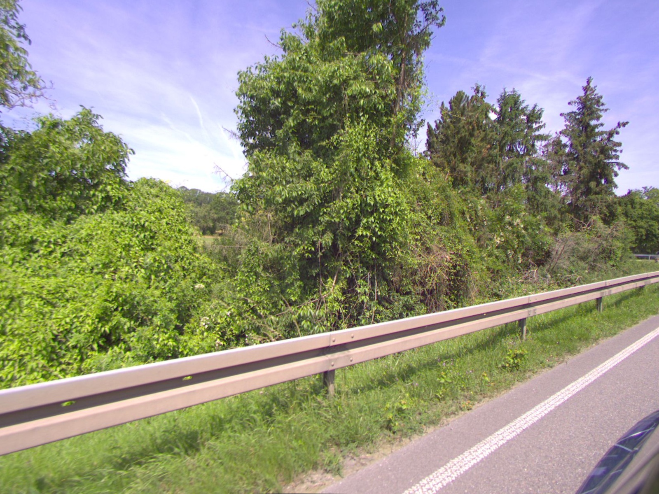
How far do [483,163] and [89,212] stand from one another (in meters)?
20.6

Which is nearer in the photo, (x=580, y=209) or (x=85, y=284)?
(x=85, y=284)

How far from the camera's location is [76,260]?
6.53m

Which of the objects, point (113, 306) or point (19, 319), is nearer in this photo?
point (19, 319)

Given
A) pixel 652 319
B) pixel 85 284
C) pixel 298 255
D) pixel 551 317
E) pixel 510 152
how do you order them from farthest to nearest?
1. pixel 510 152
2. pixel 652 319
3. pixel 551 317
4. pixel 298 255
5. pixel 85 284

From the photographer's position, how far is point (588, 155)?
95.1 ft

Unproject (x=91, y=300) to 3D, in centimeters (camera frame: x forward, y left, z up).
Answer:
(589, 358, -77)

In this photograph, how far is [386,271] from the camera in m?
11.1

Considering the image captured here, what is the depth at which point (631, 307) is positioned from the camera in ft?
33.5

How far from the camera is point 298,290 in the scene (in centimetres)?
732

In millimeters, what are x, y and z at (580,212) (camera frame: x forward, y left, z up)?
(27839, -16248, 2158)

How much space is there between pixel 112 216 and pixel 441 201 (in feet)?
28.6

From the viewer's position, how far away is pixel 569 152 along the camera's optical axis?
94.6 ft

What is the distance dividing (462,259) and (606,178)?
21.4 meters

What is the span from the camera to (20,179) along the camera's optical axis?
22.1 feet

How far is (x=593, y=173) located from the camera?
29369mm

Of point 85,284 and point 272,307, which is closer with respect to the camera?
point 85,284

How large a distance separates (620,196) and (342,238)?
2873cm

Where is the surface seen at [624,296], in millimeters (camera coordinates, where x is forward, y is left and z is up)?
(11375, -7703, -1246)

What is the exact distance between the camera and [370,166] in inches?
312

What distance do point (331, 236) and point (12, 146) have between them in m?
6.25

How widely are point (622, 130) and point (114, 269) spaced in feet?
95.9

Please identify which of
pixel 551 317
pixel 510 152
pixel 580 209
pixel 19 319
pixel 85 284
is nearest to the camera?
pixel 19 319
